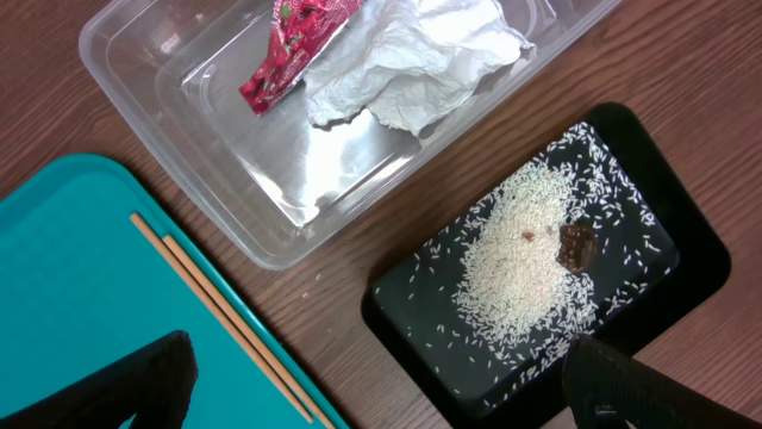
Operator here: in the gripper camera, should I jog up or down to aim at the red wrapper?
up

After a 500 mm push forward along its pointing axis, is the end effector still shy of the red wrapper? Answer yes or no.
No

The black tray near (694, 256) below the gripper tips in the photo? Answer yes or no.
No

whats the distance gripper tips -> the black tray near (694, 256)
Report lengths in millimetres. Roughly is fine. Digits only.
380

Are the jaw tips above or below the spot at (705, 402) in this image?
Above

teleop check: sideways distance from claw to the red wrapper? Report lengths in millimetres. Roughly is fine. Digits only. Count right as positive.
-53

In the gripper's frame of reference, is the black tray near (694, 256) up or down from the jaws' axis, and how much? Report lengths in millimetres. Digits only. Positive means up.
-108

